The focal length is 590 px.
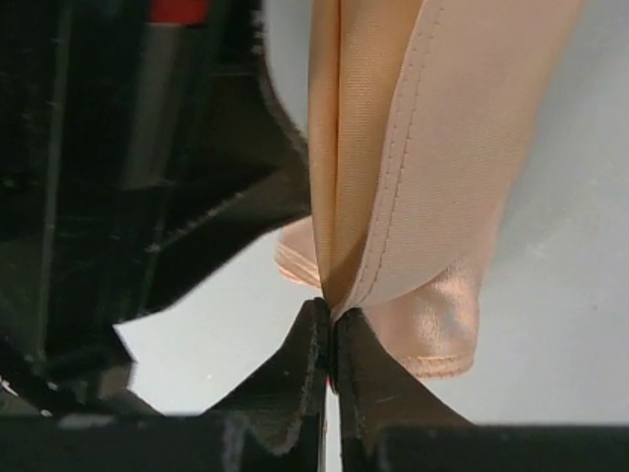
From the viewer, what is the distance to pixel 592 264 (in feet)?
0.680

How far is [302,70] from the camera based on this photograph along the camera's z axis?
0.213 metres

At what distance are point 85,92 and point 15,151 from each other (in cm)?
1.8

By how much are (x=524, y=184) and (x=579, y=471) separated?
0.184 meters

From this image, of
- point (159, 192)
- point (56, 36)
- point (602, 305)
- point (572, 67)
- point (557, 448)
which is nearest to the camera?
point (557, 448)

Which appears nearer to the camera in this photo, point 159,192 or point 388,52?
point 159,192

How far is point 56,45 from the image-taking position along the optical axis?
0.079 meters

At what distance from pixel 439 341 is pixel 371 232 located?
0.176 ft

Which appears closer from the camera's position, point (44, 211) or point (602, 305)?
point (44, 211)

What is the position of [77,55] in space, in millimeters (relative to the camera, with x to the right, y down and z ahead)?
(-31, -24, 79)

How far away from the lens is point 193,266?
0.153 m

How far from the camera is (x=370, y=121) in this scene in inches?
5.45

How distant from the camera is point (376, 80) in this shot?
5.45 inches

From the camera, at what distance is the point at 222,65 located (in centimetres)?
11.4

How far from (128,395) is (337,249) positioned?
17.8 cm

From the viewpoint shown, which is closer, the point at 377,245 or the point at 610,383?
the point at 377,245

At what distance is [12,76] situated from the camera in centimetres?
8.8

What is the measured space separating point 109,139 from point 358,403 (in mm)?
54

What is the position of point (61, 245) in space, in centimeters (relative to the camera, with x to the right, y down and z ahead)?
(-4.2, 0.1, 10.0)

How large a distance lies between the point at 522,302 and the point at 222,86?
5.75 inches

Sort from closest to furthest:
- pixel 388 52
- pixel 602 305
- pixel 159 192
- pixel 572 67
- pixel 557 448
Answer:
pixel 557 448, pixel 159 192, pixel 388 52, pixel 572 67, pixel 602 305

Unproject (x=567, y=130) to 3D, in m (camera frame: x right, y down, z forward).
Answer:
(0.085, -0.036, 0.195)

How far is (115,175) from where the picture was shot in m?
0.096
